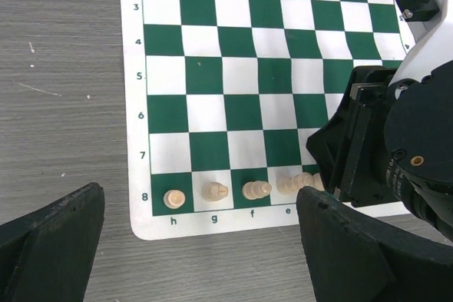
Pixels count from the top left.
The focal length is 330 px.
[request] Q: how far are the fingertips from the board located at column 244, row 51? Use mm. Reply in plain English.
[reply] The gap from the gripper tips to the board located at column 244, row 51 is around 227 millimetres.
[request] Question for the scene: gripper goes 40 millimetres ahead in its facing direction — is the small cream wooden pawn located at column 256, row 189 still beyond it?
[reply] yep
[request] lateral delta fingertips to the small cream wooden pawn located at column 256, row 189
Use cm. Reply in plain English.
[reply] The side offset from the fingertips to the small cream wooden pawn located at column 256, row 189 works out to 4.6 centimetres right.
